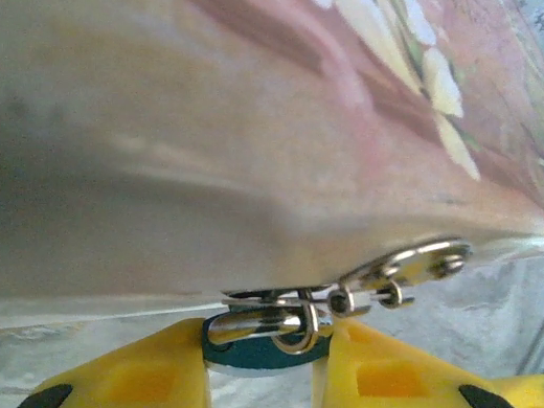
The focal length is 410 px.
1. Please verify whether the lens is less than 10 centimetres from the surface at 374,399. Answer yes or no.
Yes.
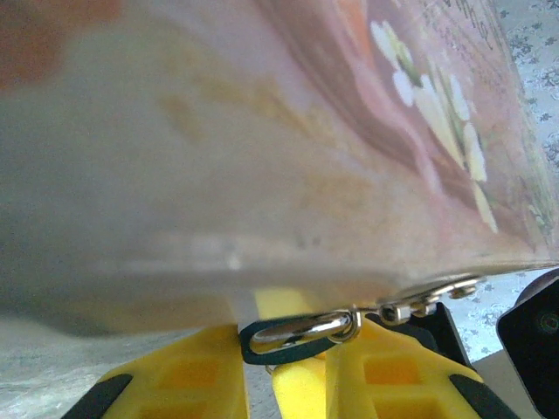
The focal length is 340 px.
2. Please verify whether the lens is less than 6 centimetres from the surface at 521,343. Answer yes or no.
No.
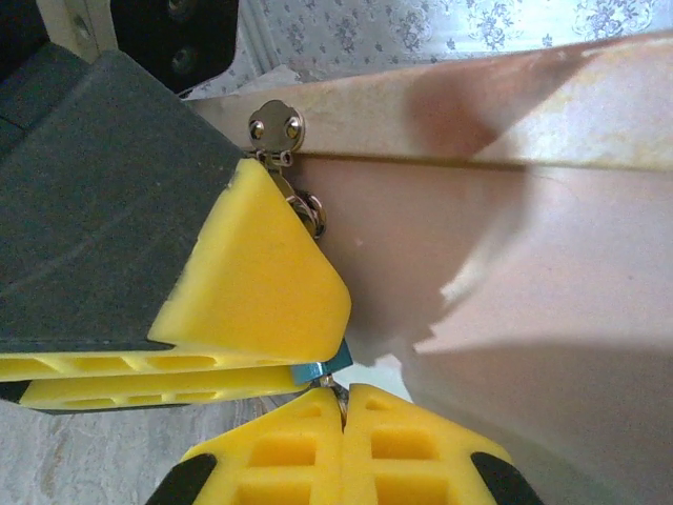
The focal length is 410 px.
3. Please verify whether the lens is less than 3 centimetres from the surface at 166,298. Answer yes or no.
No.
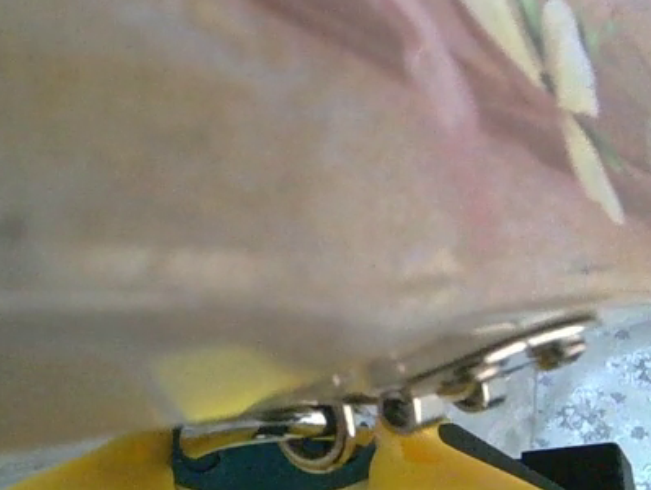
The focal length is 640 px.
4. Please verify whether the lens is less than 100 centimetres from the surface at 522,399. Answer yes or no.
Yes.
